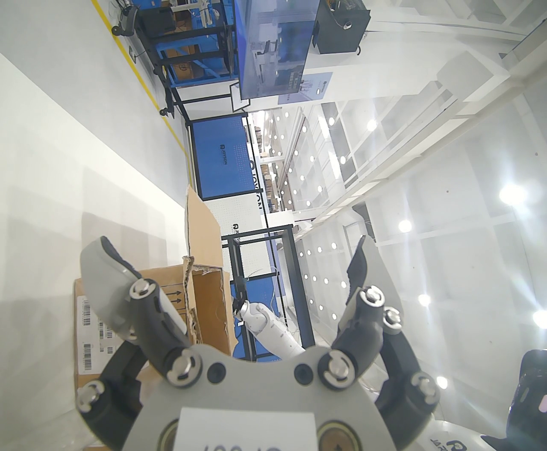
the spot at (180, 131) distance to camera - 3.25 metres.
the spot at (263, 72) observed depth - 2.41 metres.
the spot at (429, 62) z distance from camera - 3.28 metres.
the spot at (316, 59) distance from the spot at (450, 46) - 2.41 metres.
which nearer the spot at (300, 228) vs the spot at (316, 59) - The spot at (316, 59).
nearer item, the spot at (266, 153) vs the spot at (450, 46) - The spot at (450, 46).
